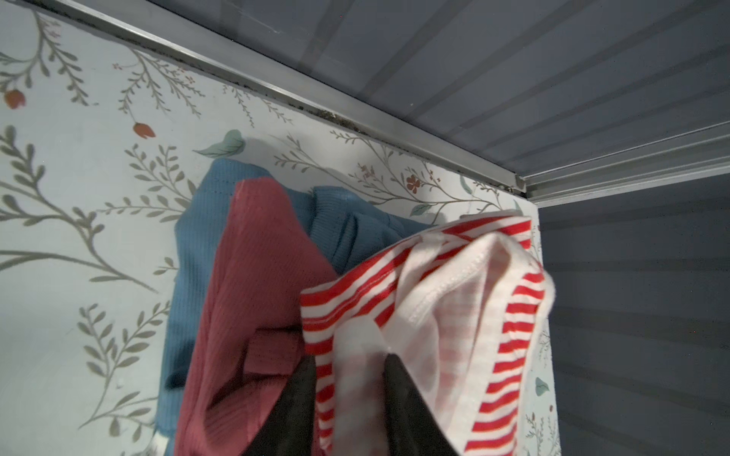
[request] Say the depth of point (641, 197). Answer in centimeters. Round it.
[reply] 31 cm
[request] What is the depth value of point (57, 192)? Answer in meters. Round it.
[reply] 0.11 m
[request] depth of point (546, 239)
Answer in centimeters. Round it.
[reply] 38 cm
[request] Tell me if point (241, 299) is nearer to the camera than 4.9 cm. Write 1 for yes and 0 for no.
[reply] 0
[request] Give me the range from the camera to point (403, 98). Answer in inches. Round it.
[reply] 9 in
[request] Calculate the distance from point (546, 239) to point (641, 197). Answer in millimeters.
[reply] 108 mm
